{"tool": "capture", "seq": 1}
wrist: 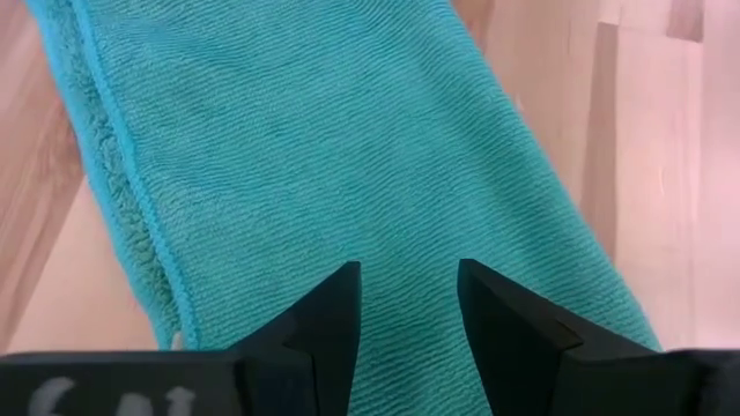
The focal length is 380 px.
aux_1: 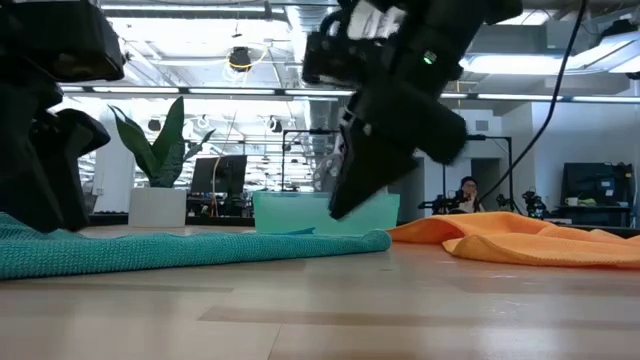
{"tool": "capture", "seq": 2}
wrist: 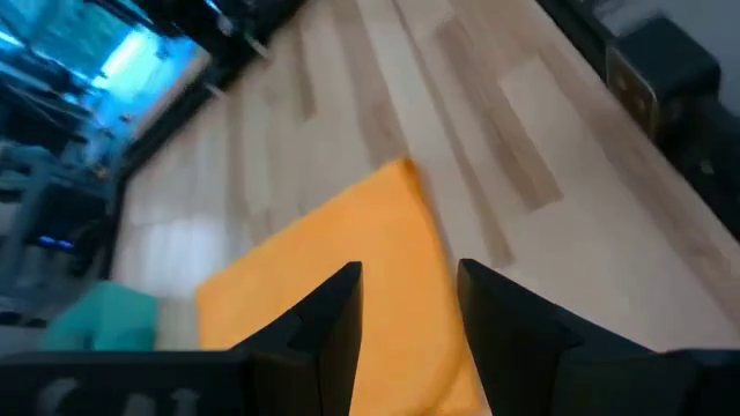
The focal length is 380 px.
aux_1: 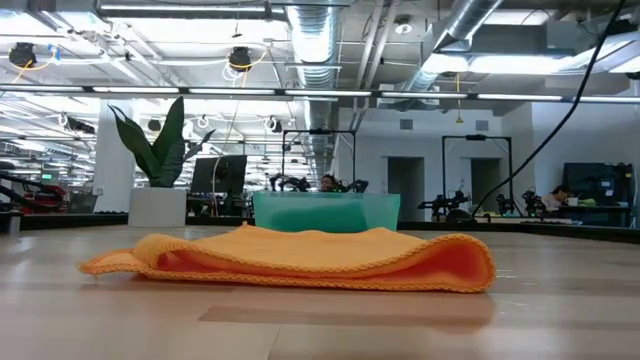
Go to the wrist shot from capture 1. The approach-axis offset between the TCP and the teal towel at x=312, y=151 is 3.6 centimetres.
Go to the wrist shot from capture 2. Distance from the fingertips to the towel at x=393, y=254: 18.6 centimetres.
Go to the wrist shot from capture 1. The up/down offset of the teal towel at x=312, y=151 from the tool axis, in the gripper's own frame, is 3.0 centimetres up.
